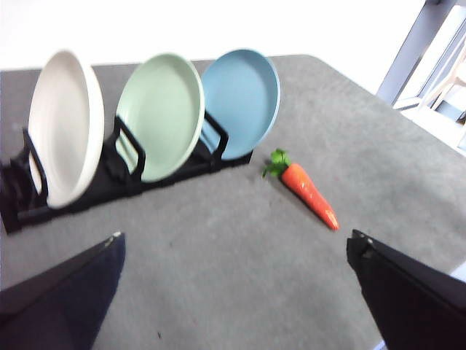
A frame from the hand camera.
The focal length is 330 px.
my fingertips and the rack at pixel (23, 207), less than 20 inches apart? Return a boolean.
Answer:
true
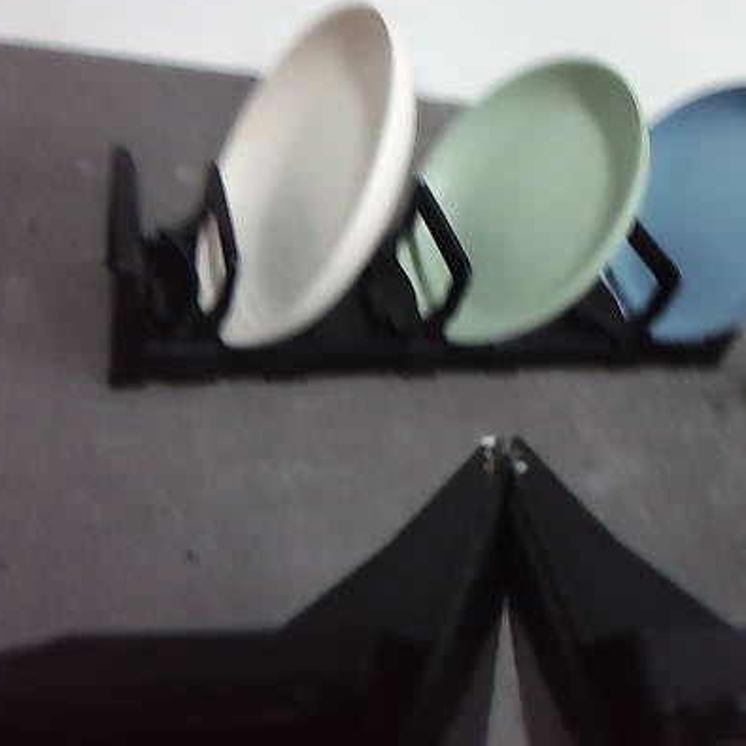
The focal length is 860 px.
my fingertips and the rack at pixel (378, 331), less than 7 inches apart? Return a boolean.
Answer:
false
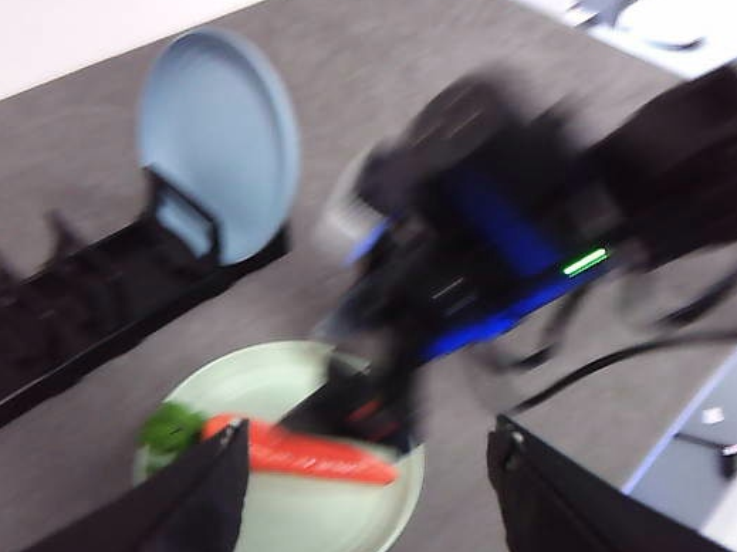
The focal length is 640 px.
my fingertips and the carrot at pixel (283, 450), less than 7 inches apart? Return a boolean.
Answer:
false
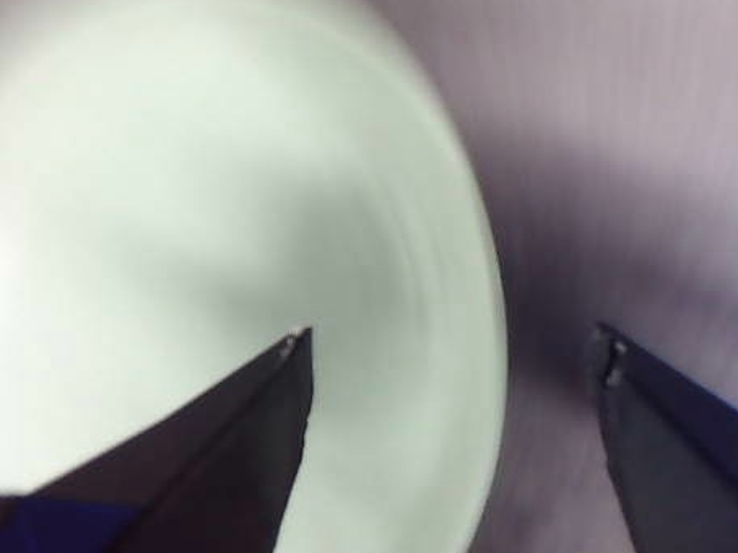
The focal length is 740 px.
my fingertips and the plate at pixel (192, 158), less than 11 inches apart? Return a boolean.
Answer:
true
